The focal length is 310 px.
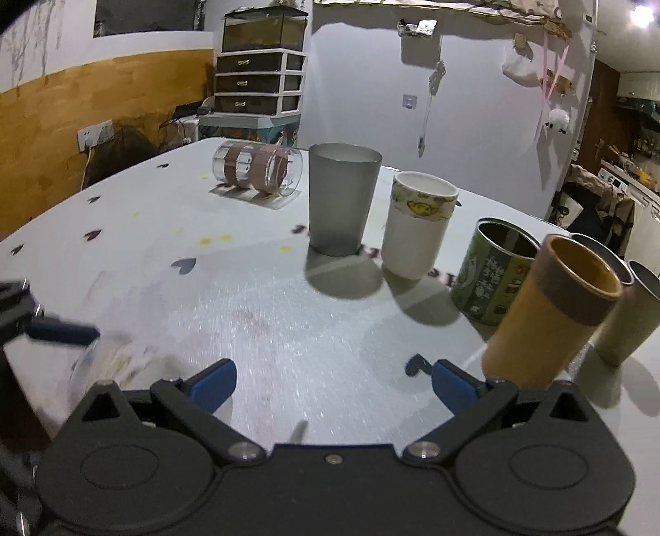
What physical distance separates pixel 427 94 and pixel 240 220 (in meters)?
0.997

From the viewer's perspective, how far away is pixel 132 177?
499 millimetres

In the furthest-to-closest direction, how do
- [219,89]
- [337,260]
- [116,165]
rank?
[219,89], [116,165], [337,260]

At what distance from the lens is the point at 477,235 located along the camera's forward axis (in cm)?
25.7

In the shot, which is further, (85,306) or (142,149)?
(142,149)

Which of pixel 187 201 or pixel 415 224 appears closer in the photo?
pixel 415 224

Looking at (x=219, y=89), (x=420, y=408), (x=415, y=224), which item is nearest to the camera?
(x=420, y=408)

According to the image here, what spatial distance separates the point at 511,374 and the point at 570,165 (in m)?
1.221

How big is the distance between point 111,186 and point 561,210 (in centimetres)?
149.7

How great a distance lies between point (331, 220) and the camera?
1.025 feet

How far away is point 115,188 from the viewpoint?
45.5 cm

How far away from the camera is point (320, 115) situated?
118.5 cm

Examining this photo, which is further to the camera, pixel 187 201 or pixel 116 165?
pixel 116 165

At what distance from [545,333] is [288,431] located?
18.1 cm

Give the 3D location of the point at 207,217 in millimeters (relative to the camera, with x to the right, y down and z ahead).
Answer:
(-176, -94, 385)

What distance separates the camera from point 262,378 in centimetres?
21.1

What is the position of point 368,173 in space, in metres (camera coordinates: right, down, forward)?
(0.030, -0.108, 0.278)

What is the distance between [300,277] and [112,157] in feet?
3.303

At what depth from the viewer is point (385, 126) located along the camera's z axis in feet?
3.669

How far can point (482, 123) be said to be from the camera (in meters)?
0.946

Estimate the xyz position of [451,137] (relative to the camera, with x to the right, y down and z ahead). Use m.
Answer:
(0.445, -0.580, 1.034)

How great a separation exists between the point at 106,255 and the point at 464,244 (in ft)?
1.544

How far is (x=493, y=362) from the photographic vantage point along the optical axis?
220mm
